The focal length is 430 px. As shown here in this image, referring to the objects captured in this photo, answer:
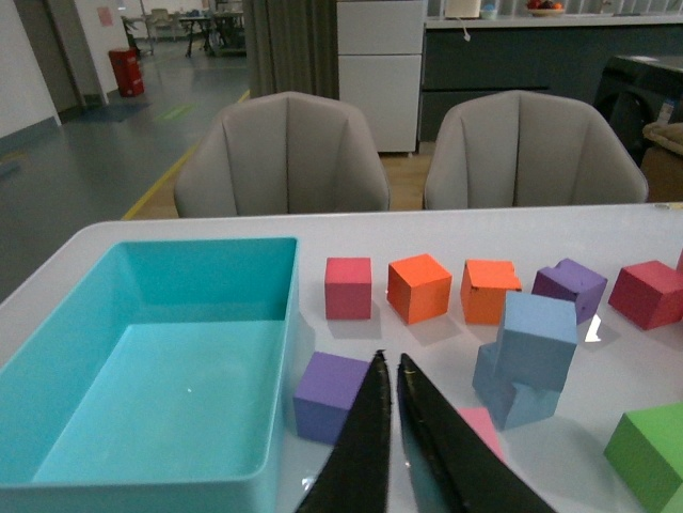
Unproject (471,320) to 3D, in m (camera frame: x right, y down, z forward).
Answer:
(0.166, 0.073, 0.542)

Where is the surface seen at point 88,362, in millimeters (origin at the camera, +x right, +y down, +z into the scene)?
(-286, 113, 477)

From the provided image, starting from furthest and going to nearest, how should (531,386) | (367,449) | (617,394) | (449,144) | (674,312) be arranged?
(449,144) > (674,312) > (617,394) > (531,386) > (367,449)

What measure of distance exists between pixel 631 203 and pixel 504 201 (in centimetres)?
27.1

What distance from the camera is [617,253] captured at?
0.71 metres

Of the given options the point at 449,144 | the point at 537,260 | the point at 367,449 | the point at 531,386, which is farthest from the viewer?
the point at 449,144

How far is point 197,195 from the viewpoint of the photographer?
3.259 feet

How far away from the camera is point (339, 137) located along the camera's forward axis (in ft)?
3.35

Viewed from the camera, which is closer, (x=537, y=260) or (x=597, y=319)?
(x=597, y=319)

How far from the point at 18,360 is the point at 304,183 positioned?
2.566 ft

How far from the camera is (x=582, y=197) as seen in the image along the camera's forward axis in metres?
0.99

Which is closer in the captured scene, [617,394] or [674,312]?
[617,394]

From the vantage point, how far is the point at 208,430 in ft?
1.42

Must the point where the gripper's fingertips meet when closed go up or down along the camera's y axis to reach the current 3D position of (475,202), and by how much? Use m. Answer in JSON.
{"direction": "up", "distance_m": 0.172}

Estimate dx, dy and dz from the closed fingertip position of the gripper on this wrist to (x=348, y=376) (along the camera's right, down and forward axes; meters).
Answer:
(-0.002, 0.087, 0.304)

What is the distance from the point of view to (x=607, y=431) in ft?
1.36

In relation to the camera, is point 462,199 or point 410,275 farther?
point 462,199

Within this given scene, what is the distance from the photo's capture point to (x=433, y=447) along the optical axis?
2.75 inches

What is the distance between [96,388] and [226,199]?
652mm

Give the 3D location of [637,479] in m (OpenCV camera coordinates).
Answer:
(0.248, 0.181, 0.352)

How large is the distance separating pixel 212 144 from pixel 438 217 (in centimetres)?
56.7

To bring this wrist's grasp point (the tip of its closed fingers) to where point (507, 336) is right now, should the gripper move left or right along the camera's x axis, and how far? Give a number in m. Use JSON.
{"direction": "right", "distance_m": 0.137}

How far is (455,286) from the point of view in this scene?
2.065ft

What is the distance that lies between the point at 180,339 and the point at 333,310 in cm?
20.1

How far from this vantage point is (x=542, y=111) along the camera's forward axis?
1.02m

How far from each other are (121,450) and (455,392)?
34.6 cm

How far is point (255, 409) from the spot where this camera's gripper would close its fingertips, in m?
0.39
